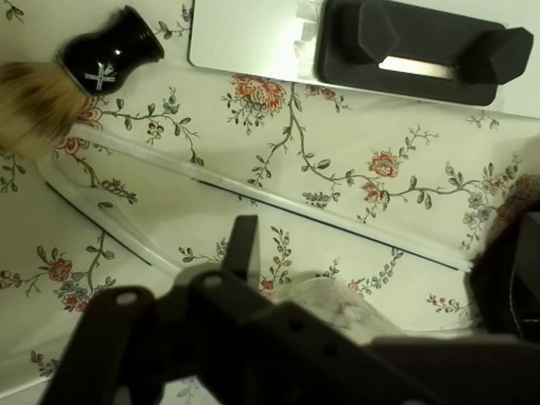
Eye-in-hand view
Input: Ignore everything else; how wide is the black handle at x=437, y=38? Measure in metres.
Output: 0.064 m
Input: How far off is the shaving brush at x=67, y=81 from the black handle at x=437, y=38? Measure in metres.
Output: 0.249 m
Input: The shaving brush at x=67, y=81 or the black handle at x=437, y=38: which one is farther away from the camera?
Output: the black handle
